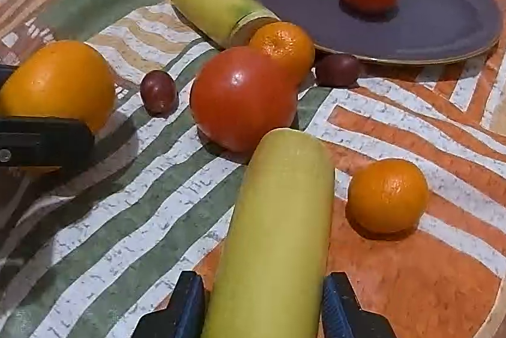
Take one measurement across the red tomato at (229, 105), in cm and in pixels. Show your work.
Actual size: about 4.7 cm
Edges: (198, 128), (282, 68)
Size in the image = sqrt((282 - 198)^2 + (128 - 68)^2) = 103 px
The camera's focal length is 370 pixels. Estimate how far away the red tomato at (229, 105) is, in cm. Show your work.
Depth = focal length * actual size / size in the image = 370 * 4.7 / 103 = 16.9 cm
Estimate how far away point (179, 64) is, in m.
0.216
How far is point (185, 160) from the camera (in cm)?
17.3
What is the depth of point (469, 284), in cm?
13.7
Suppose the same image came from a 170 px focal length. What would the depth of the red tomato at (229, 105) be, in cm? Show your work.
Depth = focal length * actual size / size in the image = 170 * 4.7 / 103 = 7.8 cm
